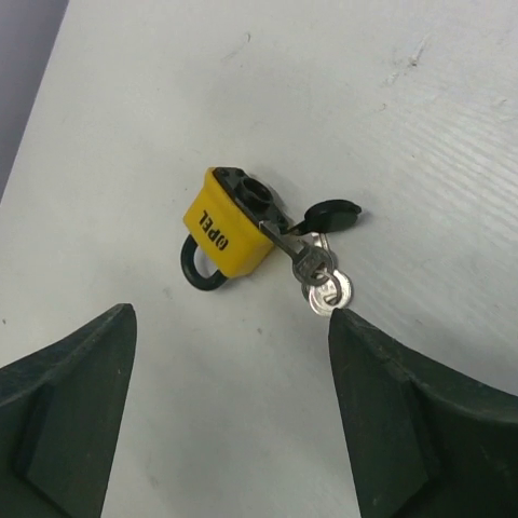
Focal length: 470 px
pointing line of jaws within 1.7 inches of the padlock
Format: JSON
=> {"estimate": true}
What distance is the key @ (x=330, y=216) from the robot's fingertips in inches? Format: JSON
=> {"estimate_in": 3.0}
